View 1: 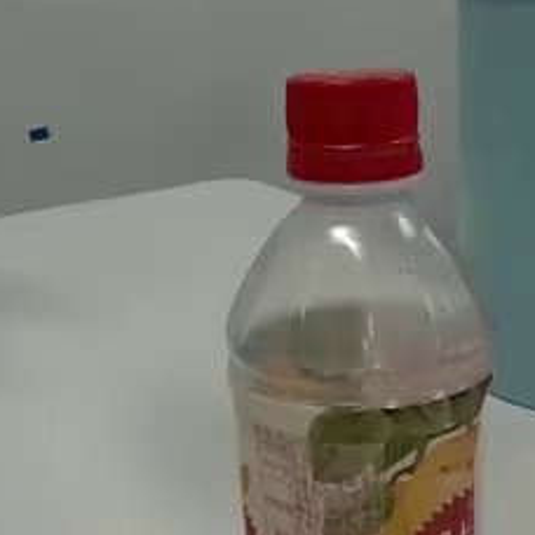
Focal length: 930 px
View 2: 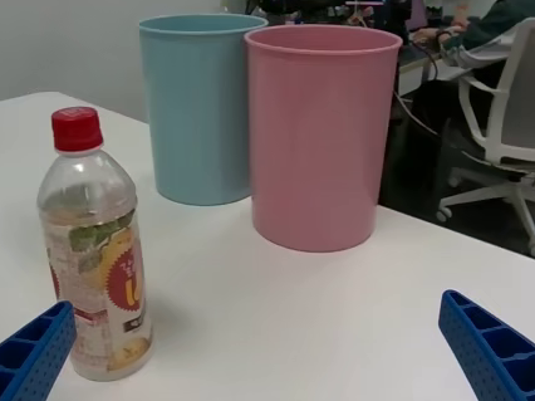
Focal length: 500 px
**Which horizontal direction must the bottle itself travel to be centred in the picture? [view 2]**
Right

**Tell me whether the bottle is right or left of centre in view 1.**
Right

